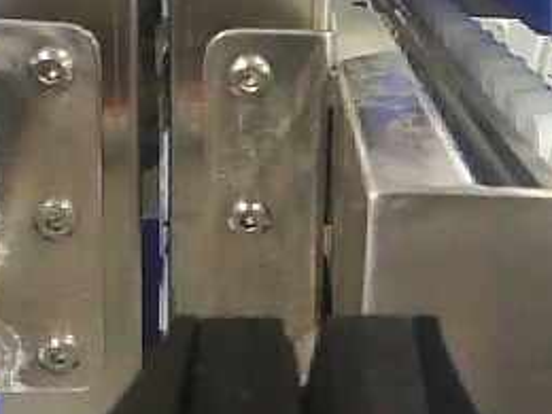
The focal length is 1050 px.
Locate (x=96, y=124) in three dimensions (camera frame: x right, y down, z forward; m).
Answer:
(-0.055, -0.025, 0.324)

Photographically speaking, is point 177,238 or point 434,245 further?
point 177,238

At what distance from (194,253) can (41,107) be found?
6.8cm

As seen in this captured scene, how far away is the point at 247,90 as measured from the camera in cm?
32.1

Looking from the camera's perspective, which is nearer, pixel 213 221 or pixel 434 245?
pixel 434 245

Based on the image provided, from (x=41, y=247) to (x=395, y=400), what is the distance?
0.850 feet

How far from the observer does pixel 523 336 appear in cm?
22.2

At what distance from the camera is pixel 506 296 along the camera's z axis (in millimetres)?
220

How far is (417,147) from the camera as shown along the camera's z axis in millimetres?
250

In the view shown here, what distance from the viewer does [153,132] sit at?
33.4 cm

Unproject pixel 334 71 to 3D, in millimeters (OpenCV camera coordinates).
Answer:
(17, -40, 310)

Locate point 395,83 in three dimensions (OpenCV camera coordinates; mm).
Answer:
(33, -34, 292)

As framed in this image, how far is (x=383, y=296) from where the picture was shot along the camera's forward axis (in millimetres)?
225

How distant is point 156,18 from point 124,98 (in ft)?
0.09

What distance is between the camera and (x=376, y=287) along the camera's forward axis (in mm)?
226

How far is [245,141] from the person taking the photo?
33.0 centimetres

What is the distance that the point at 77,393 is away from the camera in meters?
0.37

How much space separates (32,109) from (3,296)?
66 millimetres

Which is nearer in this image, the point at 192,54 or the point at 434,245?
the point at 434,245

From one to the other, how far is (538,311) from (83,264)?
6.78 inches

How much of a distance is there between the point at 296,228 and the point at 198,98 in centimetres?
5.3
